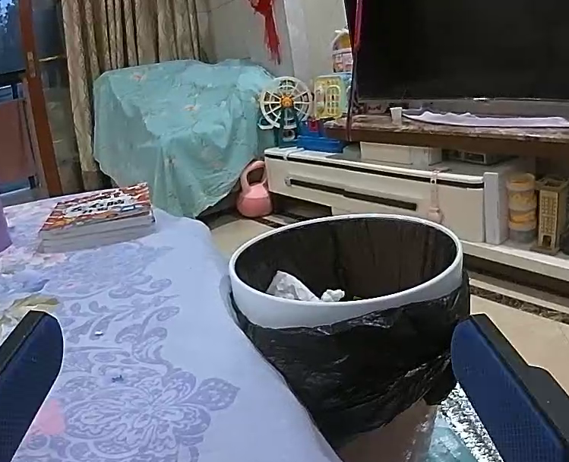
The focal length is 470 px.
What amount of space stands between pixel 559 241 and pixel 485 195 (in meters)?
0.26

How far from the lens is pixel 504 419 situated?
0.08 m

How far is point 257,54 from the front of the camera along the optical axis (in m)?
2.50

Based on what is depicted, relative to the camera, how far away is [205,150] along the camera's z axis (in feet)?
6.72

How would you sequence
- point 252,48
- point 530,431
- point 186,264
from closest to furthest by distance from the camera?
point 530,431 → point 186,264 → point 252,48

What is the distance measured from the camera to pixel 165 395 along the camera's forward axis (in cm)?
28.6

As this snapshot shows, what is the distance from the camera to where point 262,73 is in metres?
2.27

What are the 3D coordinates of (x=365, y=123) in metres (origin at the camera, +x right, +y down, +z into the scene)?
(0.294, -0.384, 1.646)

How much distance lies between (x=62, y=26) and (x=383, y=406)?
2.85m

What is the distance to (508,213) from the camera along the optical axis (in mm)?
1255

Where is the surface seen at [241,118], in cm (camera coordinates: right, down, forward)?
(-19.5, -51.6, 211.6)

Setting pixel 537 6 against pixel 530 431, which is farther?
pixel 537 6

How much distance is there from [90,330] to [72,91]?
255.1 cm

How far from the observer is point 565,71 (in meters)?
1.09

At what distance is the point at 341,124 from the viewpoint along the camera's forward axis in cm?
171.0

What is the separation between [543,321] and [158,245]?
0.97 m

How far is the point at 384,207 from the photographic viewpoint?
1602 mm

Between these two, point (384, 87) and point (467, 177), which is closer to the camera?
point (467, 177)

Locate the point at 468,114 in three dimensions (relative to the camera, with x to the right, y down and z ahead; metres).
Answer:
(0.603, -0.365, 1.408)

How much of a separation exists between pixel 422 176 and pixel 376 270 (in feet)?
3.33

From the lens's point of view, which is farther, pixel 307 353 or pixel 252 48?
pixel 252 48

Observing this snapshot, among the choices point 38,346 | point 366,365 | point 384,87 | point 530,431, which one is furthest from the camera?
point 384,87

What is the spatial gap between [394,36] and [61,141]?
7.094 feet
